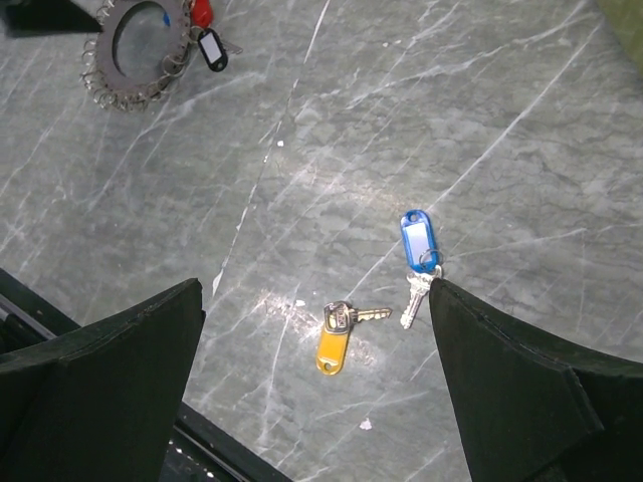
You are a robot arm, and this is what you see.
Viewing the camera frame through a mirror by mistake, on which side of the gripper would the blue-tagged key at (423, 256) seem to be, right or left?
left
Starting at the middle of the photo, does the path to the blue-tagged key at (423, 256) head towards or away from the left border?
away from
